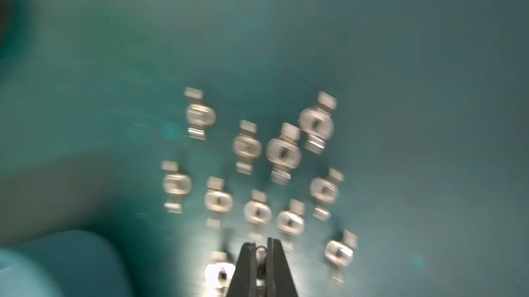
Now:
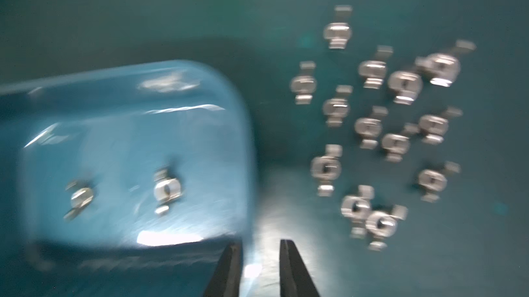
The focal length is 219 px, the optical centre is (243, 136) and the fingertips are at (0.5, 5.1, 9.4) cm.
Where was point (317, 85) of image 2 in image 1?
[192, 179]
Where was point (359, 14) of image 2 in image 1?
[218, 89]
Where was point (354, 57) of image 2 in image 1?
[225, 135]
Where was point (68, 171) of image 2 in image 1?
out of view
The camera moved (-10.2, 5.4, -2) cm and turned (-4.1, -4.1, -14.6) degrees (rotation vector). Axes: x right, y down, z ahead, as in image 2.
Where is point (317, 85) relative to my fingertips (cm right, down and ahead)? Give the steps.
Match in image 1: (192, 179)
Lens distortion: small
Corrected for the turn = (192, 179) rotated by (4.1, 4.1, 14.6) degrees = (202, 151)
Disparity in x = 202 - 317 = -115 px
Pixels from centre = 202 - 243 = -41 px
Depth = (focal length * move right - pixels from centre * move ahead) / disparity = (219 * (-10.2) - (-41) * (-2)) / (-115) = (-2233.8 - 82) / (-115) = -2315.8 / (-115) = 20.1 cm
Right of the camera: about 6.8 cm
Down from the camera: about -4.4 cm
From the fingertips = (right, down, depth) - fingertips = (6.8, -4.4, 20.1) - (0.5, 5.1, 9.4) = (6.3, -9.5, 10.7) cm
Would the fingertips close on that exact spot? no
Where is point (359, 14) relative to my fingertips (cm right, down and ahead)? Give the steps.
Match in image 1: (218, 89)
Lens distortion: small
Corrected for the turn = (218, 89) rotated by (4.1, 4.1, 14.6) degrees = (248, 70)
Disparity in x = 248 - 359 = -111 px
Pixels from centre = 248 - 243 = 5 px
Depth = (focal length * move right - pixels from centre * move ahead) / disparity = (219 * (-10.2) - 5 * (-2)) / (-111) = (-2233.8 - (-10)) / (-111) = -2223.8 / (-111) = 20.0 cm
Right of the camera: about 10.6 cm
Down from the camera: about -10.4 cm
From the fingertips = (right, down, depth) - fingertips = (10.6, -10.4, 20.0) - (0.5, 5.1, 9.4) = (10.1, -15.5, 10.6) cm
Would the fingertips close on that exact spot? no
